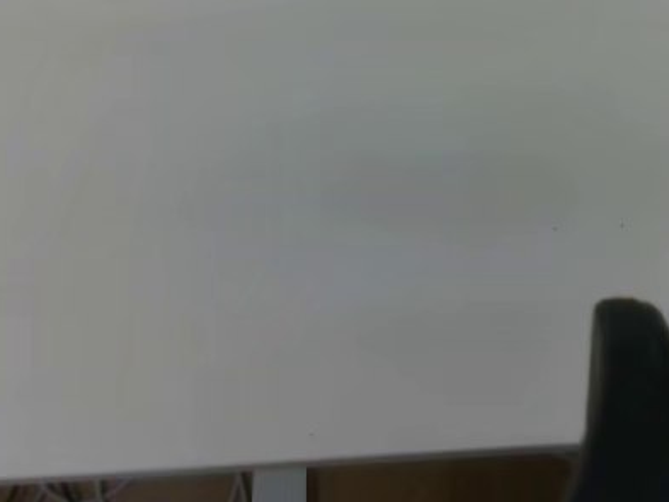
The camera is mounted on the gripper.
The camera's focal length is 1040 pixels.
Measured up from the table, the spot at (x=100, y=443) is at 0 inches.
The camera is 19 inches above the table.
